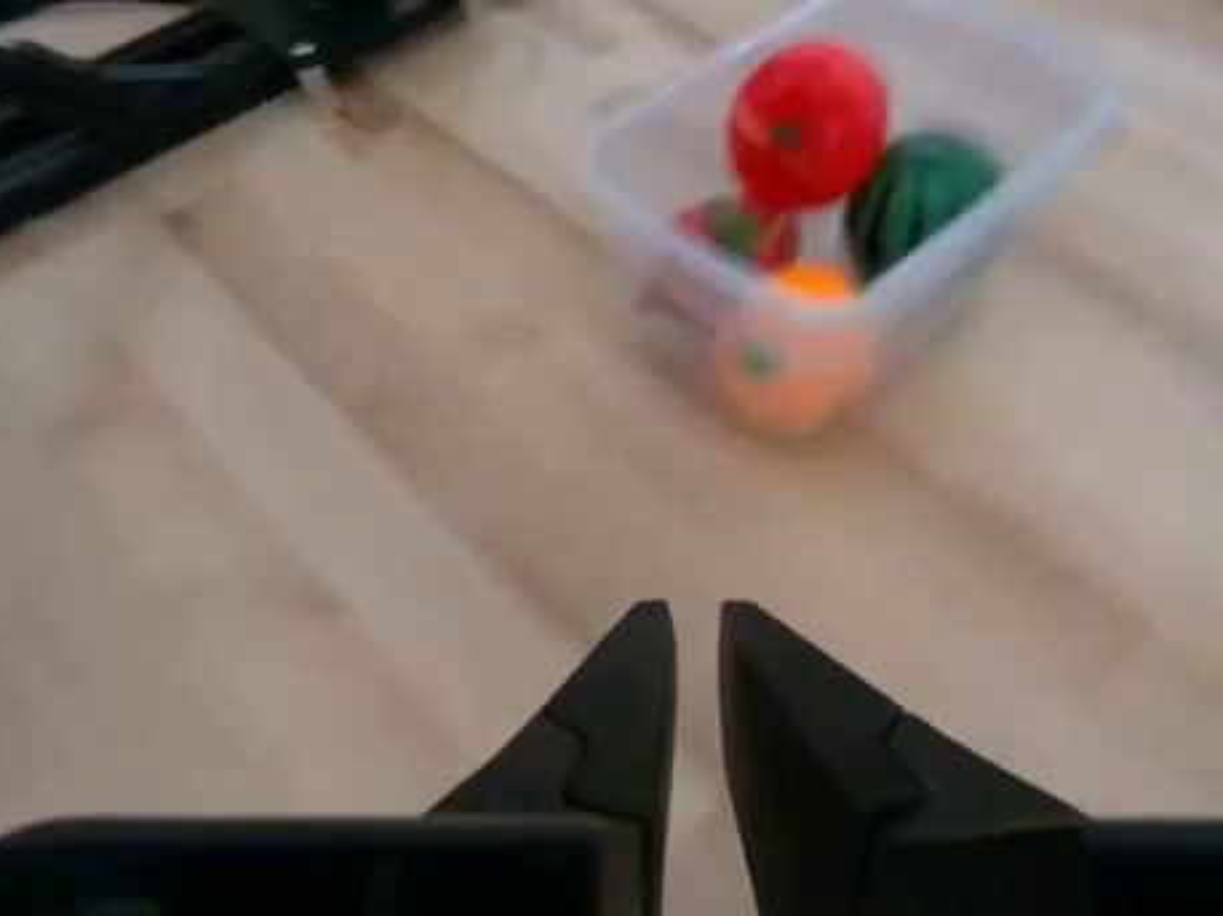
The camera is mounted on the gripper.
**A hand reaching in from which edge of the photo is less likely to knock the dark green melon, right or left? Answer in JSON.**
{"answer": "left"}

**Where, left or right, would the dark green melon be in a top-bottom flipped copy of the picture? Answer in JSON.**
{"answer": "right"}

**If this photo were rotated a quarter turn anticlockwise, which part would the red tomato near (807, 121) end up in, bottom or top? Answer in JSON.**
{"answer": "top"}

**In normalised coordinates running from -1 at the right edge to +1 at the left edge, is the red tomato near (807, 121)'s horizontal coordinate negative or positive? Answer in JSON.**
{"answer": "negative"}

